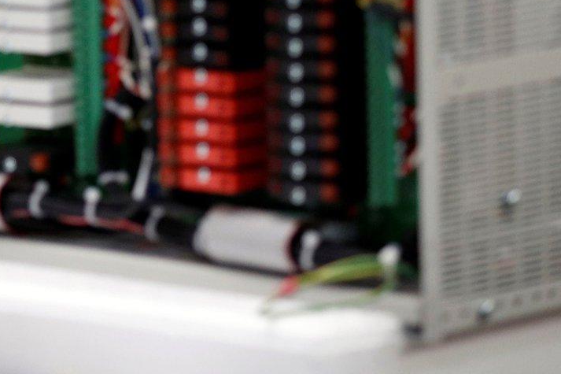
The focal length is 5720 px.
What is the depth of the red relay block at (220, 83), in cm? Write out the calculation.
Endpoints: (174, 80), (264, 83)
True size ≈ 3.6 cm
Size in pixels = √((264 − 174)² + (83 − 80)²) = 90 px
Depth = focal length × true size / size in pixels = 5720 × 3.6 / 90 = 228.8 cm
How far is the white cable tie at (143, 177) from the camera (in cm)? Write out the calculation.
Endpoints: (149, 146), (137, 201)
True size ≈ 2.3 cm
Size in pixels = √((149 − 137)² + (201 − 146)²) = 56 px
Depth = focal length × true size / size in pixels = 5720 × 2.3 / 56 = 234.9 cm
